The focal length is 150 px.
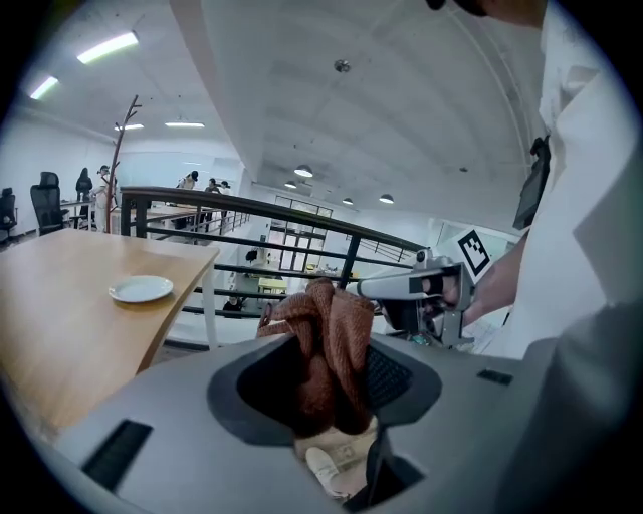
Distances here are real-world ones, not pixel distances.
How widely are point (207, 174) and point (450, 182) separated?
7.42 meters

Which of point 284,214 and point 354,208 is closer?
point 284,214

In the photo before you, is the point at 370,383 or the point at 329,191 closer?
the point at 370,383

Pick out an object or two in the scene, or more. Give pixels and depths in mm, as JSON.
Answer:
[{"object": "cloth", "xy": [327, 340], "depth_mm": 86}]

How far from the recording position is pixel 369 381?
0.231ft

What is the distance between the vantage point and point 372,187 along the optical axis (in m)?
5.40

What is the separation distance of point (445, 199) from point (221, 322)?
645.1cm

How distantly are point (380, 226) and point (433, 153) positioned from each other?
3.77 meters

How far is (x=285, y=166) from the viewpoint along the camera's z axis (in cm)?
505.1

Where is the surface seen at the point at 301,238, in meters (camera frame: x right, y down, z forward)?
(-0.945, -0.916, 7.269)

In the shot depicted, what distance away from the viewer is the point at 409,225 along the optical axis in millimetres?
5443

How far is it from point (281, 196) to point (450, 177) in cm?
646.1

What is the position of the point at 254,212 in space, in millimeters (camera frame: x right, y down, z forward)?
(-352, -238, 746)

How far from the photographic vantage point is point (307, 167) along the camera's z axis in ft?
11.69

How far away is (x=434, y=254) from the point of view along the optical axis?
199 millimetres

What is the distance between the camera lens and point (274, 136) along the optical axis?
11.543ft

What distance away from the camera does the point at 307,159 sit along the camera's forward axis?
14.652 ft

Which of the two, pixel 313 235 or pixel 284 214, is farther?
pixel 313 235
